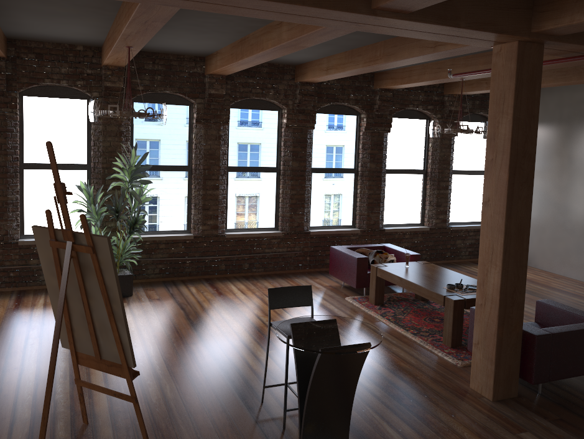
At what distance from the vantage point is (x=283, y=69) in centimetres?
865

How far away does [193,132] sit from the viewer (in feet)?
27.5

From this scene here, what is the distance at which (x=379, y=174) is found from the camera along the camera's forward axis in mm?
9644

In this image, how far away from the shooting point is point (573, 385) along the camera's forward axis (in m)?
5.27

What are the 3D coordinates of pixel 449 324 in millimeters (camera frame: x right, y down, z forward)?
(1716, 1143, 6065)

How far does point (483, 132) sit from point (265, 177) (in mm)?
3498

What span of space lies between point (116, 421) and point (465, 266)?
7489 mm

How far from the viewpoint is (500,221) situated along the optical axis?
4695mm

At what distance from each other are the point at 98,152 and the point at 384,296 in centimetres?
459

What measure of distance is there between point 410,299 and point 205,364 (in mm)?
3511

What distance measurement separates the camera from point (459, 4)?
4016mm

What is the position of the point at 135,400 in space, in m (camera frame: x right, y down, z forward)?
(-1.07, 1.23, 3.85)

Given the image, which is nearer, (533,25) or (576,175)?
(533,25)

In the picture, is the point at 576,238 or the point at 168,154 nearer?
the point at 168,154

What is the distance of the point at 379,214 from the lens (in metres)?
9.76

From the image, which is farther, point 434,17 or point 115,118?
point 115,118

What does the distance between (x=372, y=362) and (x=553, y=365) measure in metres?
1.66

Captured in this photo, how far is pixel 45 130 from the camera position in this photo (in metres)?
7.70

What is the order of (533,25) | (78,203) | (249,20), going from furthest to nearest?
(78,203) > (249,20) > (533,25)

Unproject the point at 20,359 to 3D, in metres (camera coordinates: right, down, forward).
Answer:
(-2.62, 1.34, 5.41)

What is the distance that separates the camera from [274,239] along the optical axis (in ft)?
29.7

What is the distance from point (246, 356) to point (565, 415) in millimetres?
2929

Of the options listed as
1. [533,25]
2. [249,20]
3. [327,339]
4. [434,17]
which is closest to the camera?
[327,339]
